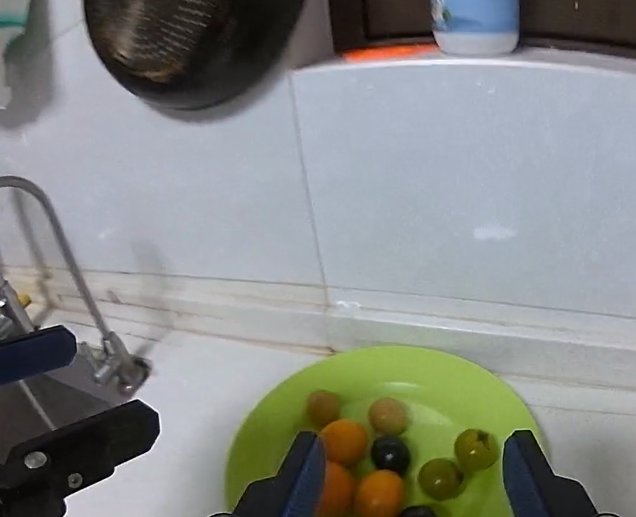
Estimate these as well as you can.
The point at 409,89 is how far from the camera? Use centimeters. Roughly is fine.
27 centimeters.
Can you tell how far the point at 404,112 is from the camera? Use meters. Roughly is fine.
0.28 meters.
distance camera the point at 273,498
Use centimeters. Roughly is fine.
9 centimeters.
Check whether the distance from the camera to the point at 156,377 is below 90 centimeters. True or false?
True.
